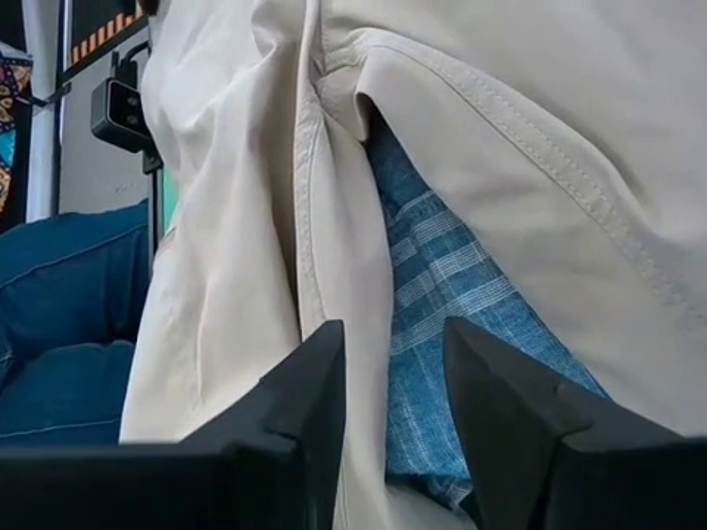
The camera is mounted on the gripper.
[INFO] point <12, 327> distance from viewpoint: 24.5 inches
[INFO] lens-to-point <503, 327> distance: 7.1 inches
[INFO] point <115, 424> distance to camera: 22.0 inches
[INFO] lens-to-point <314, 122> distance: 7.7 inches
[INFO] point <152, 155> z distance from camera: 16.5 inches
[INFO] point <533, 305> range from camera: 6.9 inches
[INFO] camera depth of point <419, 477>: 7.3 inches
